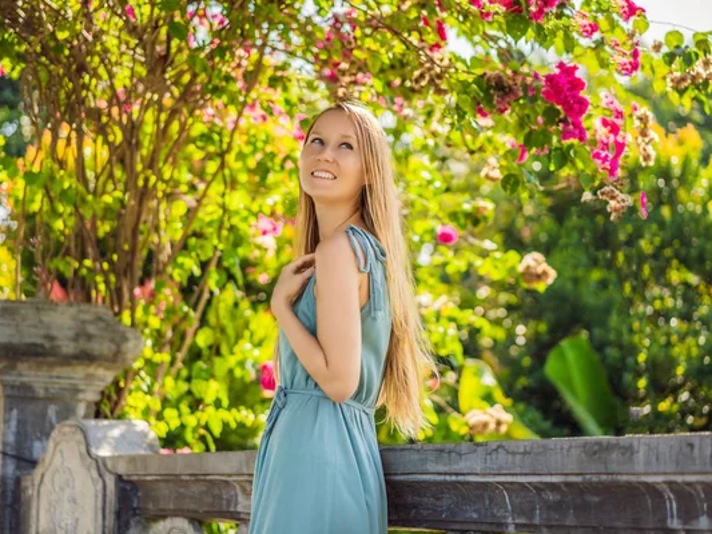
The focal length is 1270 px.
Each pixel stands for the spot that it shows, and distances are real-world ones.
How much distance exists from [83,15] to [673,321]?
10.1 meters

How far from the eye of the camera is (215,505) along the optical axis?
345cm

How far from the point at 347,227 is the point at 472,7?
163 cm

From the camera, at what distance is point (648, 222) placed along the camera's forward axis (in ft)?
45.6

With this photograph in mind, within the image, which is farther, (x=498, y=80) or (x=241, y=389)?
(x=241, y=389)

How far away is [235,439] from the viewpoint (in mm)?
7297

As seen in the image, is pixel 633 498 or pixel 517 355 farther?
pixel 517 355

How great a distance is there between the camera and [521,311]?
15.6 meters

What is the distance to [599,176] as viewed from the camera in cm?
421

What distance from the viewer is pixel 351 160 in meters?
2.91

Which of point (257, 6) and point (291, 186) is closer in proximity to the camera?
point (257, 6)

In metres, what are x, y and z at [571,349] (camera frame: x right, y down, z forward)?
(2.26, 0.86, 13.37)

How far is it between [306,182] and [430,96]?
7.38 feet

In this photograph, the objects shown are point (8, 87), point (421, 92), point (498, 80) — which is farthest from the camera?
point (8, 87)

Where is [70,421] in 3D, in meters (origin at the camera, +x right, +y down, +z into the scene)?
(-0.93, 0.50, 4.14)

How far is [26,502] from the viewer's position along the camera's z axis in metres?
4.47

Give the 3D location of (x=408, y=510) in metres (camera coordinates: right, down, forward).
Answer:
(0.11, 0.53, 2.75)

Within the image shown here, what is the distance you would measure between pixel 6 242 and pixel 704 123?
1938 cm

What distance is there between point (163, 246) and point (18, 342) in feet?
3.95

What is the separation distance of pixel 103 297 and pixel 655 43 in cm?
242

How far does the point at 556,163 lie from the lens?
3989mm

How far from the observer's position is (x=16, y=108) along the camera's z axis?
13.8m

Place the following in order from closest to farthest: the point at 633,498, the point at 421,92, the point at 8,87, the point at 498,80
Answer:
the point at 633,498 < the point at 498,80 < the point at 421,92 < the point at 8,87
